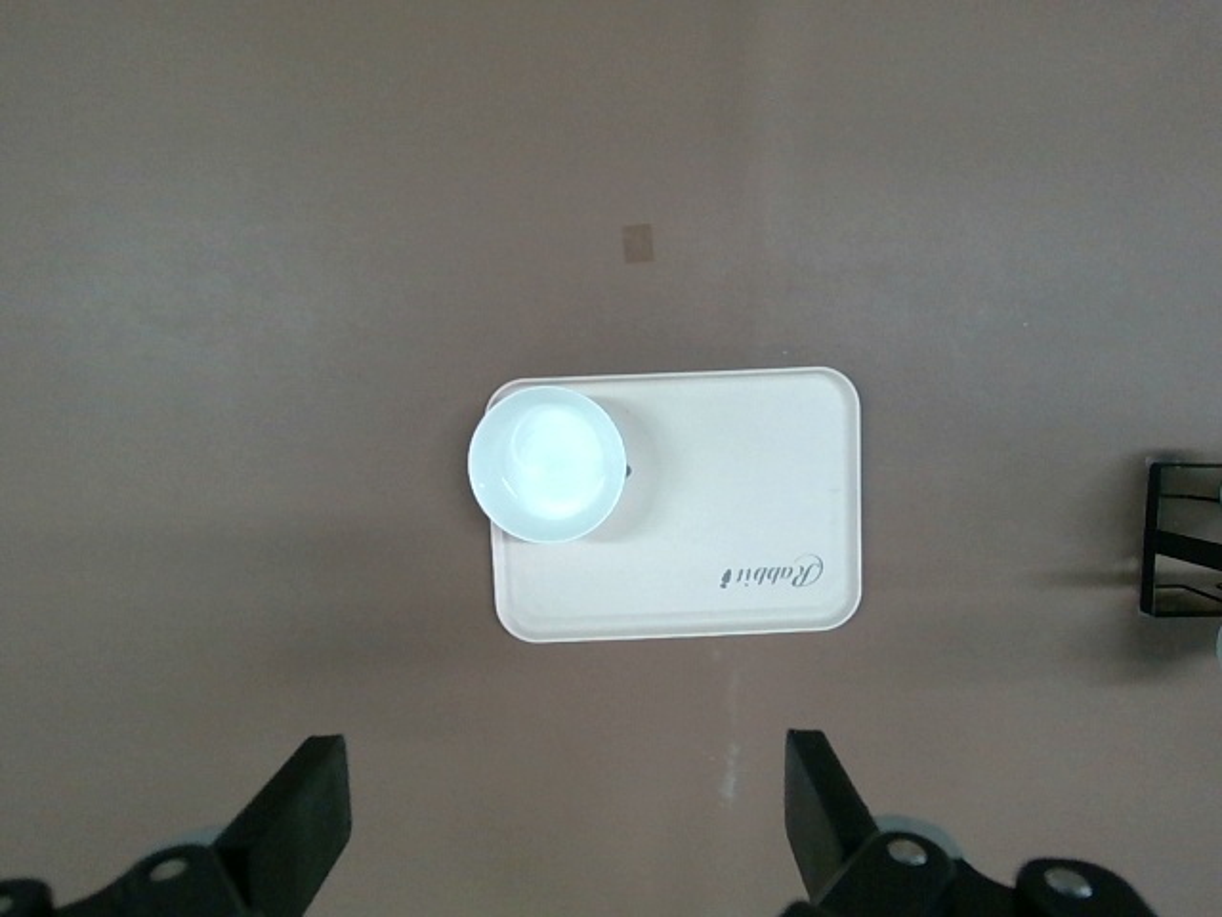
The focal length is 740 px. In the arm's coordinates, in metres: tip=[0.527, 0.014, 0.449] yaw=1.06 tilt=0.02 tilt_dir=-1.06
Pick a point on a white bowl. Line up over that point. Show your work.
White bowl: pixel (545, 459)
Spot straight below the gripper: (611, 488)
Error right in the image ≈ -0.053 m
Error up in the image ≈ 0.022 m
Image right, in the arm's axes = (cos(yaw), sin(yaw)) = (cos(1.06), sin(1.06)) = (0.489, 0.872)
Image up, in the arm's axes = (-sin(yaw), cos(yaw)) = (-0.872, 0.489)
Move = error right × image right + error up × image up = -0.053 × (0.489, 0.872) + 0.022 × (-0.872, 0.489) = (-0.045, -0.035) m
Goal = tip + move = (0.527, 0.014) + (-0.045, -0.035) = (0.482, -0.021) m
Distance to move = √((-0.045)² + (-0.035)²) = 0.057 m
Lined up to begin with (within 0.02 m)? 0.057 ≥ 0.02, so no
